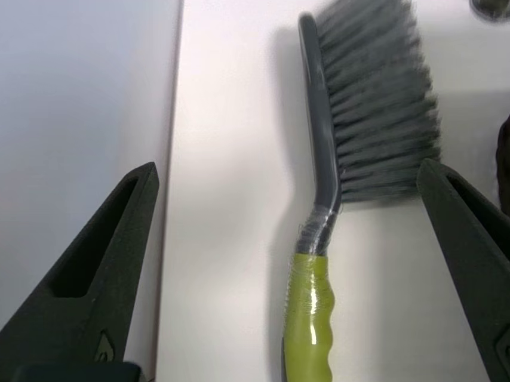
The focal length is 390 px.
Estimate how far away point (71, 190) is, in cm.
29.6
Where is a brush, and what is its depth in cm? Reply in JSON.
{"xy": [373, 122], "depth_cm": 24.7}
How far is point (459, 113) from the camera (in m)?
0.269
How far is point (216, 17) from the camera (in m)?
0.314
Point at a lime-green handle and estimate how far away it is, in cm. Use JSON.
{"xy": [309, 290], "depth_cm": 22.4}
